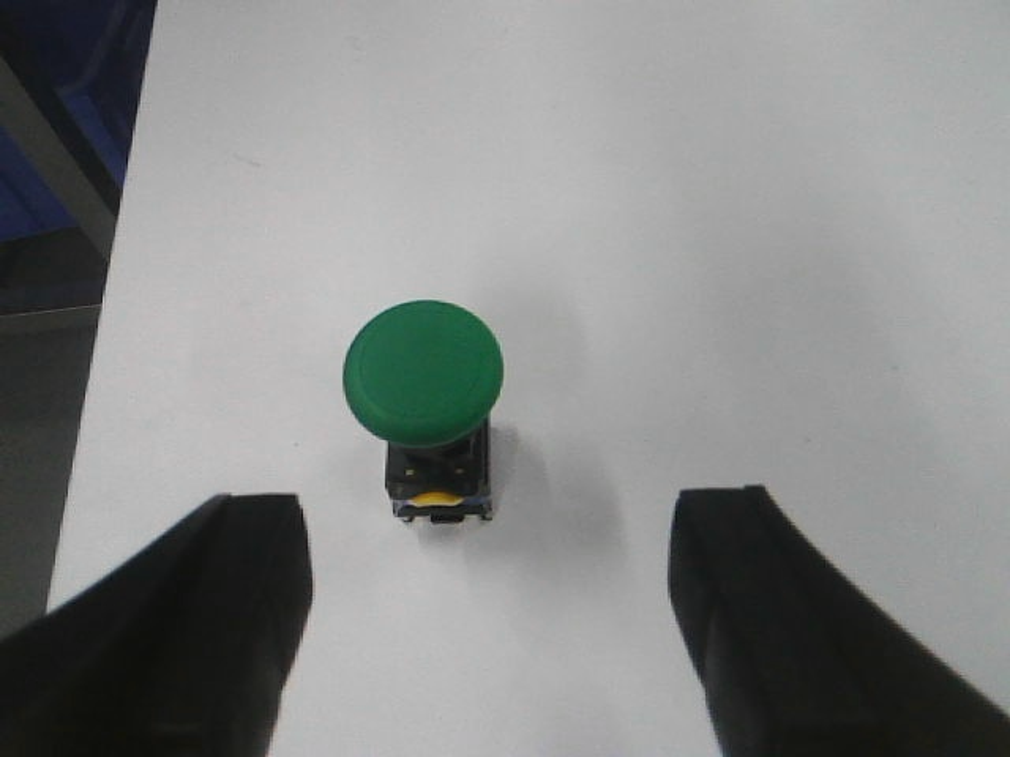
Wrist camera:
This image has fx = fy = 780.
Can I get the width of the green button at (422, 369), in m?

It measures about 0.037 m.

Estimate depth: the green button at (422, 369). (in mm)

Its depth is about 184 mm.

